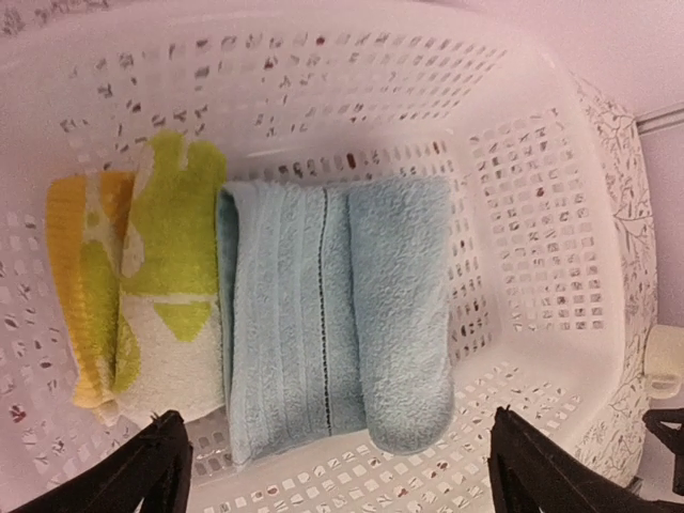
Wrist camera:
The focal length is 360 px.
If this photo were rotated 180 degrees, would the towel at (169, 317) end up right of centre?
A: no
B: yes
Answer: B
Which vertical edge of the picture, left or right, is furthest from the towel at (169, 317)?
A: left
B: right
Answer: B
